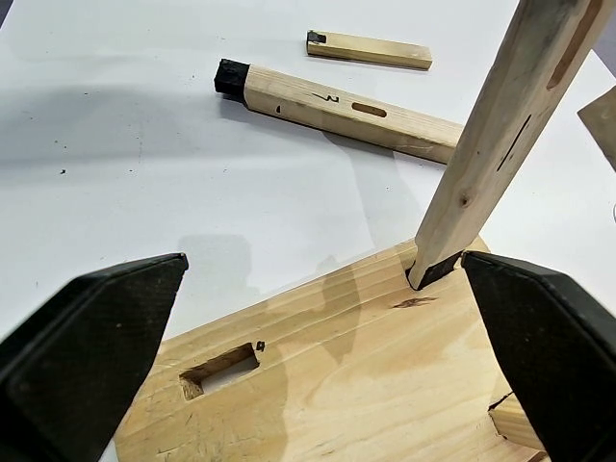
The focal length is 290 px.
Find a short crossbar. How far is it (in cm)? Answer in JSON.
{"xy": [371, 50], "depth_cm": 30.2}
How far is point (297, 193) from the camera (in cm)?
22.9
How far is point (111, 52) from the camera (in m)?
0.263
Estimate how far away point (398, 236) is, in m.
0.227
